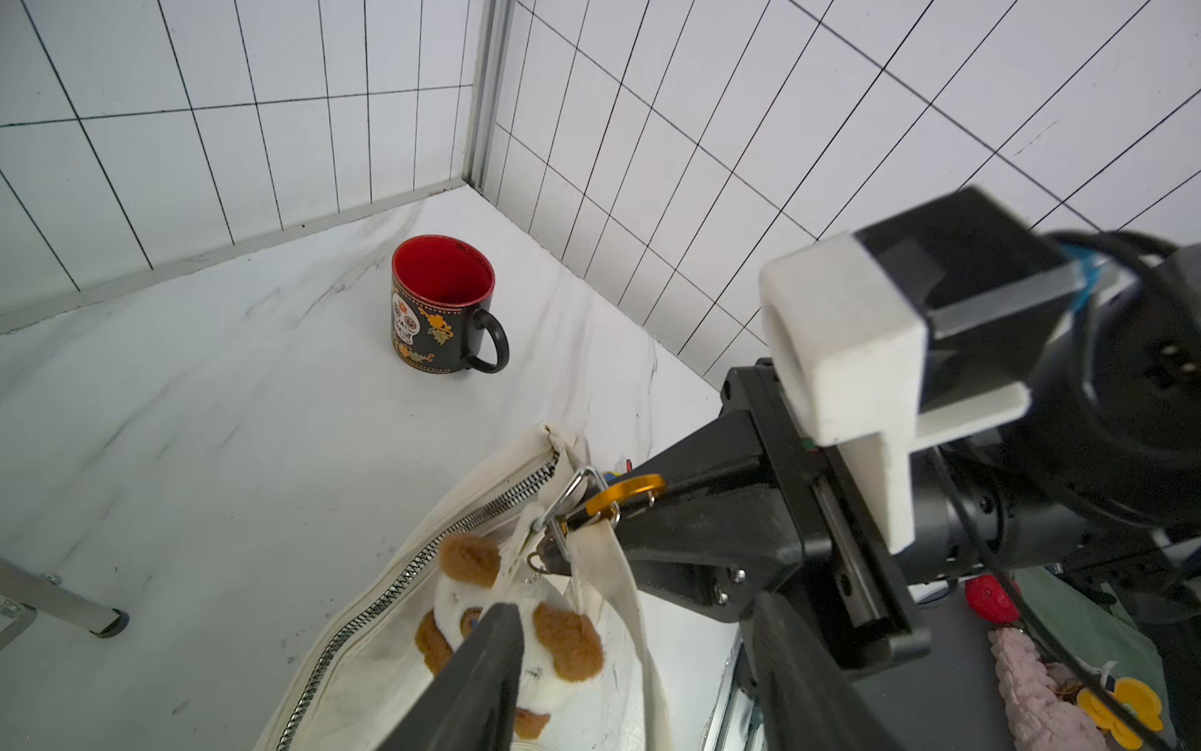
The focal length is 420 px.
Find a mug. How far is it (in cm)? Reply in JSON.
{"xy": [444, 277], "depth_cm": 49.1}
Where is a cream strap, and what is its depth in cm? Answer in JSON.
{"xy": [598, 559], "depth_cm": 13.1}
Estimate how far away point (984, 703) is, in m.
0.561
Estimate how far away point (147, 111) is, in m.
0.375
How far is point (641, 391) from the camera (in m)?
0.624
